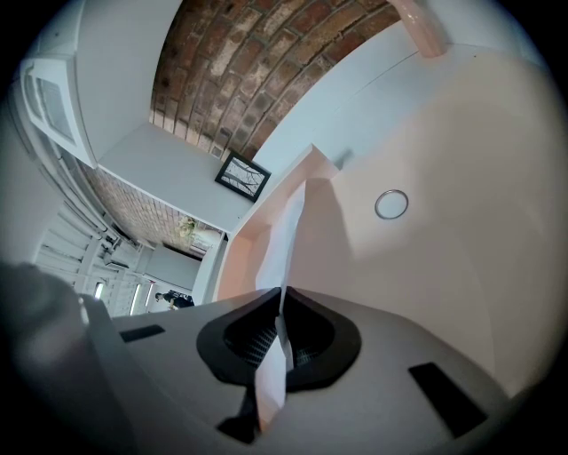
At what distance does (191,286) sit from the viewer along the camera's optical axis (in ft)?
5.76

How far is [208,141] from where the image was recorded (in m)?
0.44

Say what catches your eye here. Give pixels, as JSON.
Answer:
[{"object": "paper", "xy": [290, 234]}, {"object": "small ring", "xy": [390, 205]}]

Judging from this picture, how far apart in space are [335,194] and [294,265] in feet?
0.34

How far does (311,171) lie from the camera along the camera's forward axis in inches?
5.88

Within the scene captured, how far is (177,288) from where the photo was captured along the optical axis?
5.456ft

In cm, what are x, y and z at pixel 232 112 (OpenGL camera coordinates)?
(-16.8, 36.6, -35.2)

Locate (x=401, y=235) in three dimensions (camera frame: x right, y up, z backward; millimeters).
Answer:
(88, -8, -82)

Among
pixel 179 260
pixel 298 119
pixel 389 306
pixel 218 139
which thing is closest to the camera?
pixel 389 306

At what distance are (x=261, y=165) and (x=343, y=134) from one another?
0.980 ft

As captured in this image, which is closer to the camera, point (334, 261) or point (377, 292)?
point (377, 292)

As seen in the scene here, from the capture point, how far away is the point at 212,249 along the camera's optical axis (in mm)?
1090

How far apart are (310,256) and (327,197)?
7.8cm

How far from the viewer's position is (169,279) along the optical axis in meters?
1.60

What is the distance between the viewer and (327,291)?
114mm

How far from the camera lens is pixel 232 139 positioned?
1.434 ft

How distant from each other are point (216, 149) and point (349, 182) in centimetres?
54.4
